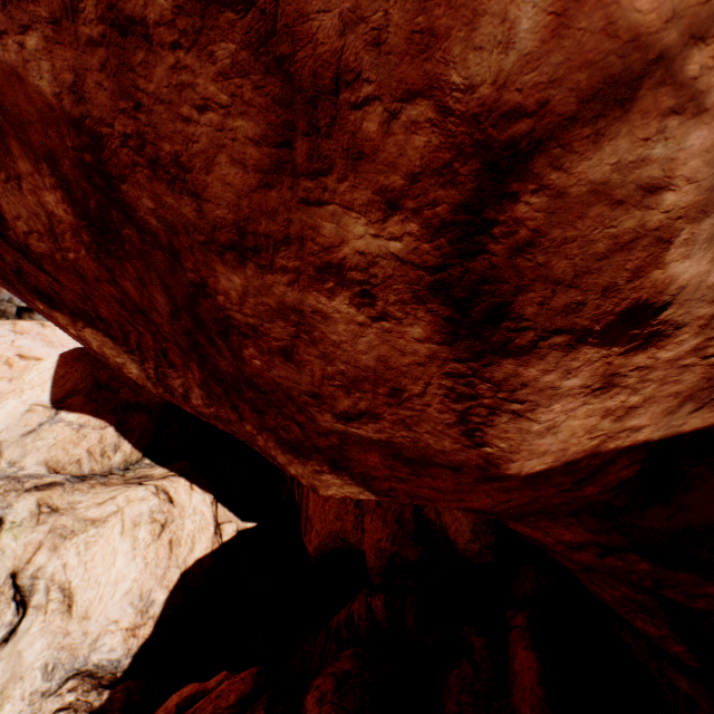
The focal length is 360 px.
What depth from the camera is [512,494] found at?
2359 mm

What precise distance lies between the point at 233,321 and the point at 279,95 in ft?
3.48

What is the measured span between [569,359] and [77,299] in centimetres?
315

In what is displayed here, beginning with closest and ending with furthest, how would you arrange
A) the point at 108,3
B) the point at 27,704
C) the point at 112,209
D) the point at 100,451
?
the point at 108,3 < the point at 112,209 < the point at 27,704 < the point at 100,451

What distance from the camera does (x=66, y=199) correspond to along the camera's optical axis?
1.70 metres

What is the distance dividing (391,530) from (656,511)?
7.35m

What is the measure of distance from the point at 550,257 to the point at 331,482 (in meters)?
2.58

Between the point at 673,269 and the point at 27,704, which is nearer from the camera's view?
the point at 673,269

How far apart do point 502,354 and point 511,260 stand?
0.39m

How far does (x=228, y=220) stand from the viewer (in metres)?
1.34

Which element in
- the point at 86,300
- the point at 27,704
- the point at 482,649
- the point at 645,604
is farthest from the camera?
the point at 27,704

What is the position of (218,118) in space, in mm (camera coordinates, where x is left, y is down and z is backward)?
(431, -739, -1107)

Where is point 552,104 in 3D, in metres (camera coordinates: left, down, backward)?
(-0.46, -0.59, -0.83)

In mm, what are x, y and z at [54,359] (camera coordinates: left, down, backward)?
(8232, 76, -9703)

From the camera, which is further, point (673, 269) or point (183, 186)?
point (183, 186)

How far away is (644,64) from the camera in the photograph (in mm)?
746

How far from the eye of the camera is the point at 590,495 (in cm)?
224

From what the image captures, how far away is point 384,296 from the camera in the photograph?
1327mm

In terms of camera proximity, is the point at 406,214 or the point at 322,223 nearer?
the point at 406,214

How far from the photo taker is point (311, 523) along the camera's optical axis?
34.1 ft

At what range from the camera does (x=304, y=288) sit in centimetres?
142

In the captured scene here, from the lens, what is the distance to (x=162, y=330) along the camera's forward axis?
241 centimetres

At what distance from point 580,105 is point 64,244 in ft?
8.02
